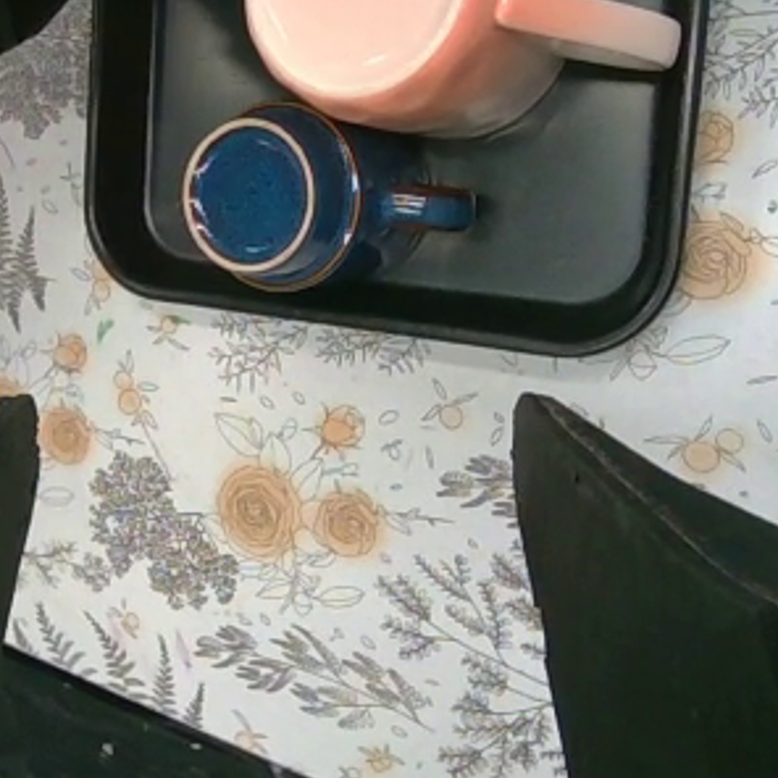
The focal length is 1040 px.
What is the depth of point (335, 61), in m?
0.305
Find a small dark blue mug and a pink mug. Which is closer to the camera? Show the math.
Small dark blue mug: at (300, 198), depth ≈ 32.6 cm
Pink mug: at (413, 6), depth ≈ 29.3 cm
Compare the depths: 29.3 < 32.6
Answer: pink mug
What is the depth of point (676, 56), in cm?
32.5
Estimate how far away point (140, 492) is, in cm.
46.6
